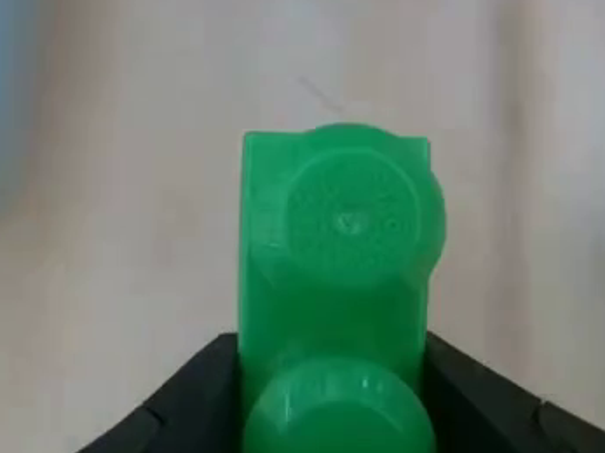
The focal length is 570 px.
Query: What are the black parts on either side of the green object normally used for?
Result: Grasping and holding things
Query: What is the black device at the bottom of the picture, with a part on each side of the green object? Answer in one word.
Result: Gripper
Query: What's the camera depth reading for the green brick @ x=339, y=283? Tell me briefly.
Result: Depth: 7.9 centimeters.
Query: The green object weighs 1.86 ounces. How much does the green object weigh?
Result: 1.86 ounces
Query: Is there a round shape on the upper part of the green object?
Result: Yes, there is a round shape on its upper part.
